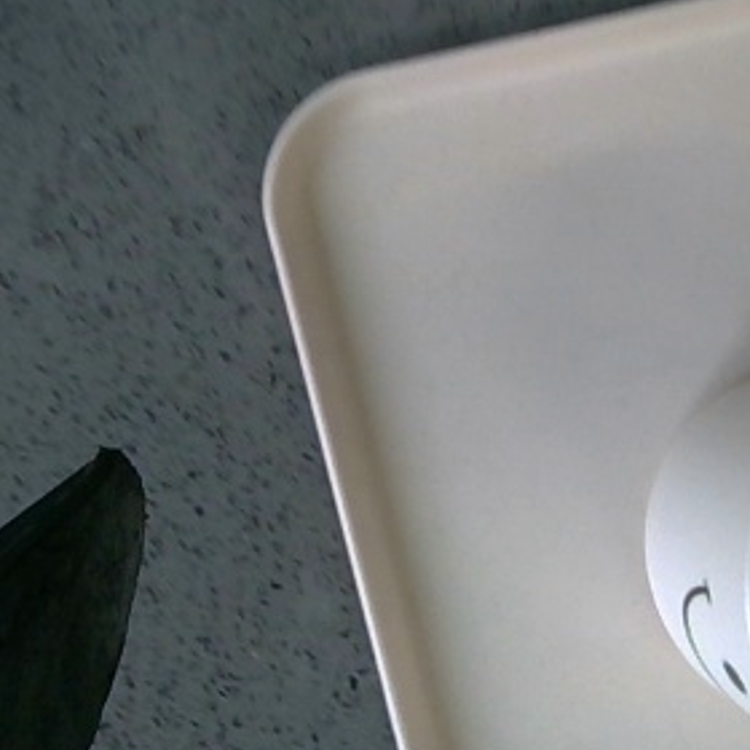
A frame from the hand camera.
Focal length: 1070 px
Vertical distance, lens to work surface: 28 centimeters.
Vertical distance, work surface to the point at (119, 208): 0 centimeters.
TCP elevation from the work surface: 18 centimeters.
